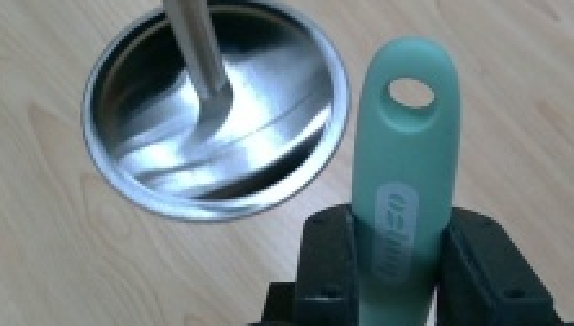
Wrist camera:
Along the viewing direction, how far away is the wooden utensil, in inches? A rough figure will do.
I don't see a wooden utensil.

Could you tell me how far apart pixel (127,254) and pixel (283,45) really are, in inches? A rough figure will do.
6 inches

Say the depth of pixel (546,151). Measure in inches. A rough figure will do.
12 inches

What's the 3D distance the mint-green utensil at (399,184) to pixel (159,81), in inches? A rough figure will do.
10 inches

